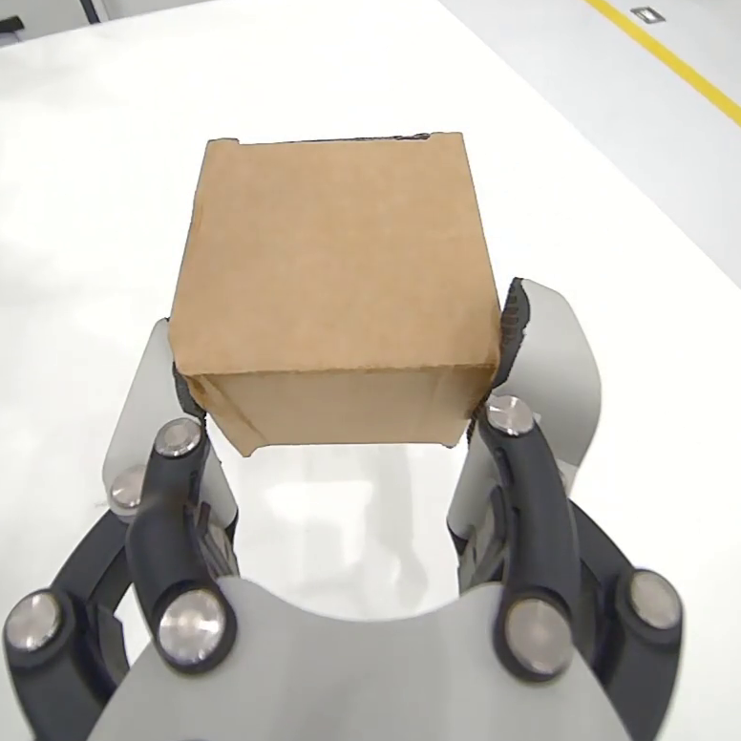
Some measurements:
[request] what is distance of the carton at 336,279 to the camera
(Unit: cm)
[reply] 10.6 cm
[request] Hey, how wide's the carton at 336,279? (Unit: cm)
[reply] 7.3 cm
